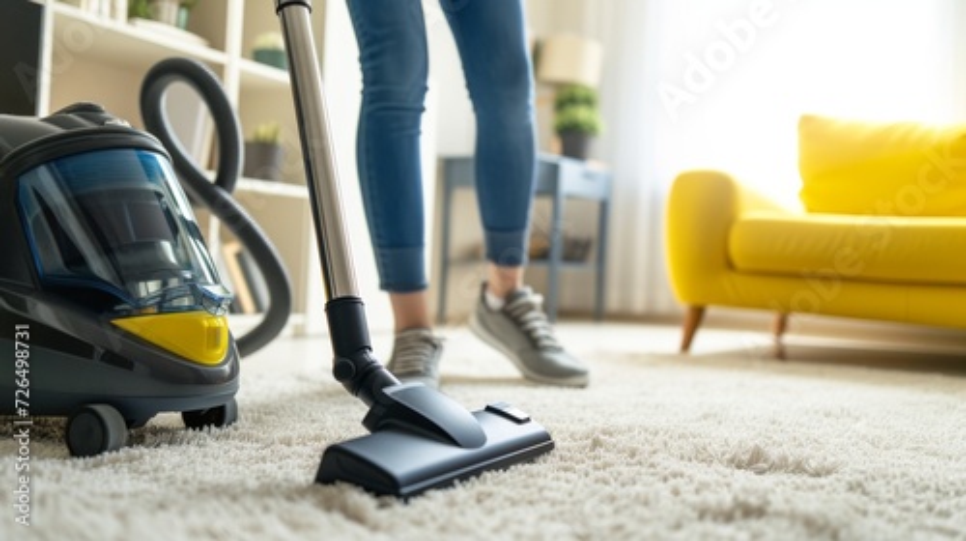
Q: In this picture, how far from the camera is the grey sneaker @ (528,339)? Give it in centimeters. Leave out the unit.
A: 242.3
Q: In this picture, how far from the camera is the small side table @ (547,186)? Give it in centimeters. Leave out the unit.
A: 446.0
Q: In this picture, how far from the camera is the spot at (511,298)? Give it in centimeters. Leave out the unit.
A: 245.0
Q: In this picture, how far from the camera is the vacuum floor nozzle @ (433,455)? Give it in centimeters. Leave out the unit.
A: 160.8
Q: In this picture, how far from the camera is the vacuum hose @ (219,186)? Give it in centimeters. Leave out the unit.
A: 220.9
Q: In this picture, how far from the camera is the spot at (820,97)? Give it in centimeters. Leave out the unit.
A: 441.3
